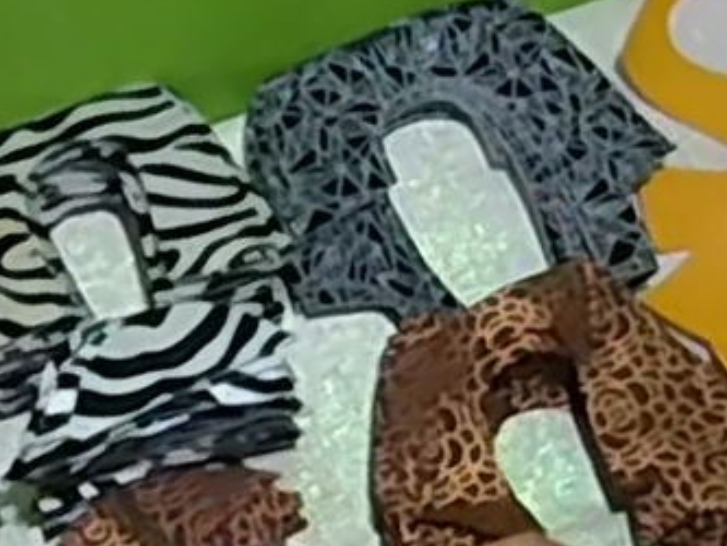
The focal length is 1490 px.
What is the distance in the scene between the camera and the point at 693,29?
2.789 ft

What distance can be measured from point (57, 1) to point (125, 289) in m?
0.146

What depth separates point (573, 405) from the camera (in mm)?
708

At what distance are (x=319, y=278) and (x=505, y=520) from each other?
0.162 meters

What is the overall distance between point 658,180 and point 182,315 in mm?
267

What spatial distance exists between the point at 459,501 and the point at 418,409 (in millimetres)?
45

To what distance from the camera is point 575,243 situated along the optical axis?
74.4cm

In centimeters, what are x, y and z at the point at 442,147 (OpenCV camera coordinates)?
(4.1, -6.7, 80.3)

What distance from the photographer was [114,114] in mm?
754

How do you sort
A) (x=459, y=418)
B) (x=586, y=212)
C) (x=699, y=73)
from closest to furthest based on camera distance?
(x=459, y=418)
(x=586, y=212)
(x=699, y=73)

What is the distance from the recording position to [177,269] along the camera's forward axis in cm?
70.1

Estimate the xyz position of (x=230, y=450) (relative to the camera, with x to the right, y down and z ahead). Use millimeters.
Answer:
(-62, 83, 688)

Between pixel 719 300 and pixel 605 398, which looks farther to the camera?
pixel 719 300

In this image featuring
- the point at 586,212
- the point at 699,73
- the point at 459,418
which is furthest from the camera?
the point at 699,73

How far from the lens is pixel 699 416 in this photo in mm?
690

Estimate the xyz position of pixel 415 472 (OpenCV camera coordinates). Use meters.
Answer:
(0.023, 0.089, 0.667)

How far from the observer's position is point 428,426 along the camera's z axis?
673 mm

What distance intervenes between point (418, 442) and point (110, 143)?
22.1 centimetres

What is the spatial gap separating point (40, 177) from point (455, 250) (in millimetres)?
216

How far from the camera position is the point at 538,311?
0.694m

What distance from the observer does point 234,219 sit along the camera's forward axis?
714mm

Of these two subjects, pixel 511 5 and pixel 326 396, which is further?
pixel 511 5
